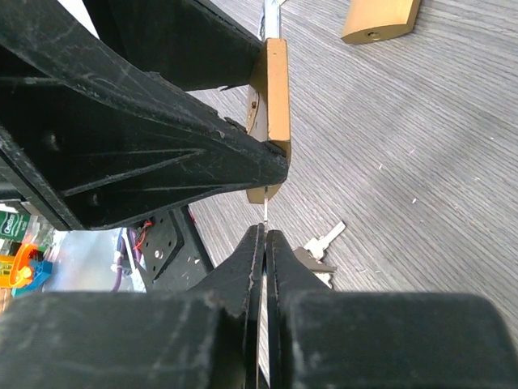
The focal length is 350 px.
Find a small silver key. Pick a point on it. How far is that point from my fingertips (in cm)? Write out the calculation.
Where the fingertips would meet: at (265, 235), depth: about 14.9 cm
Small silver key: at (316, 246), depth: about 25.9 cm
Forward = object depth - fingertip depth = 25.9 - 14.9 = 11.0 cm
Right of the fingertips: about 3.6 cm
Down from the fingertips: about 2.1 cm
Total distance = sqrt(forward^2 + right^2 + down^2) = sqrt(11.0^2 + 3.6^2 + 2.1^2) = 11.8 cm
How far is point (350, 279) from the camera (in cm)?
23.5
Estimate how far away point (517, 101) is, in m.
0.187
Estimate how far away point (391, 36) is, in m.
0.250
